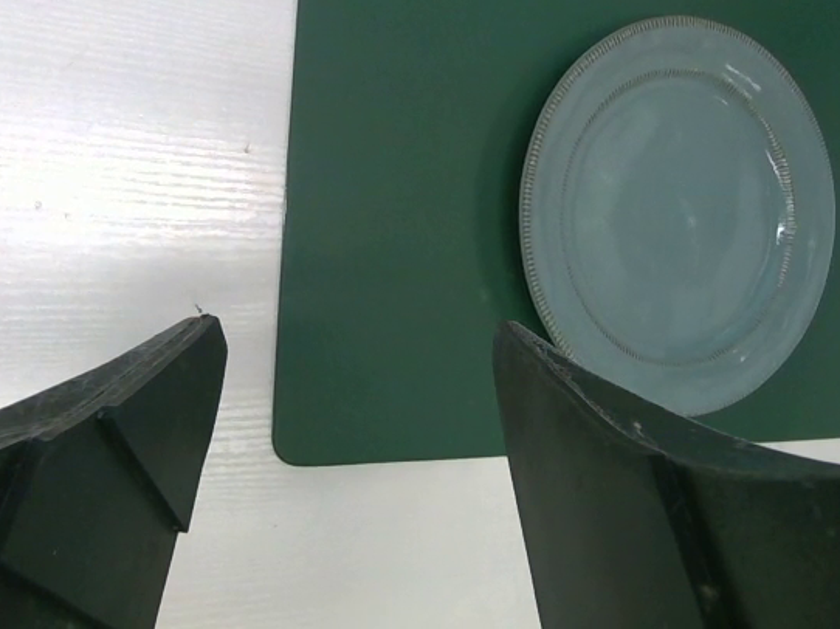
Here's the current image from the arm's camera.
[request] What is the distance that the fingertips are from the dark green placemat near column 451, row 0 (cm)?
[reply] The gap is 22.0 cm.
[request] Along the tool's pointing axis, how far past the tip is the grey-blue plate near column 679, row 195 (cm)?
[reply] Approximately 16.8 cm.
[request] Tell me the sideways distance I'd have to cover to line up with the grey-blue plate. Use cm.
[reply] Approximately 17.7 cm right.
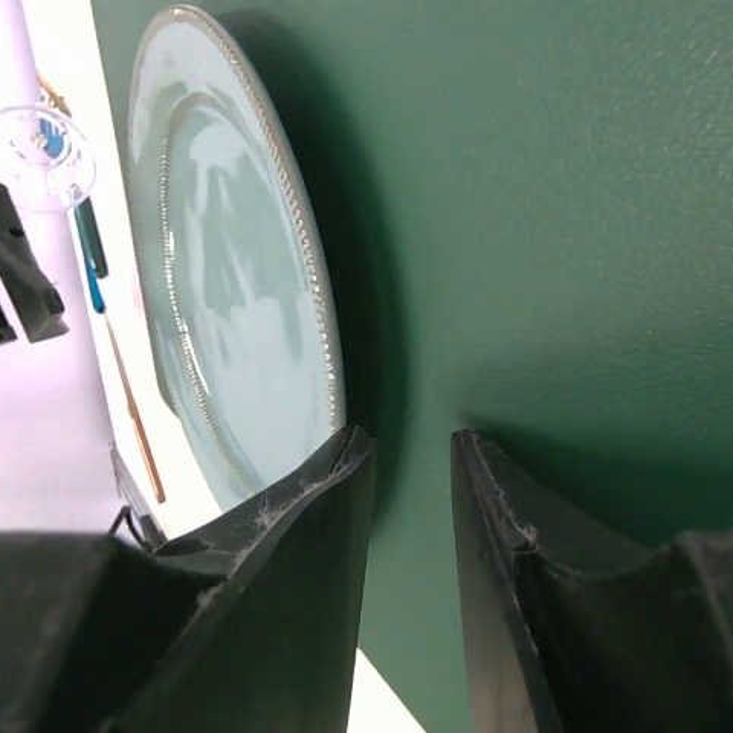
[request] What is the distance that the fingertips are from the plate near column 228, row 245 (cm)?
[reply] The gap is 13.9 cm.
[request] Along the tool's pointing axis, how far past the tip is the dark green placemat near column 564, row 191 (cm)?
[reply] Approximately 1.4 cm.
[request] Tell me the sideways distance I'd have to cover to line up with the dark green placemat. Use cm.
[reply] Approximately 2.9 cm right.
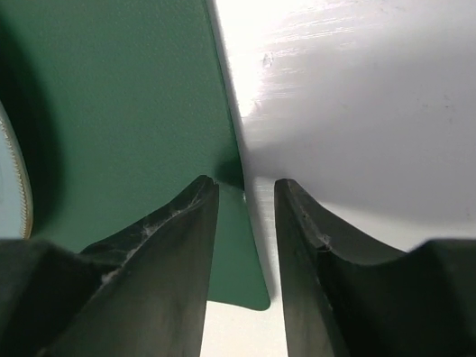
[request] What is the distance that the fingertips are from the dark green placemat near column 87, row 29 (cm)?
[reply] The gap is 9.2 cm.
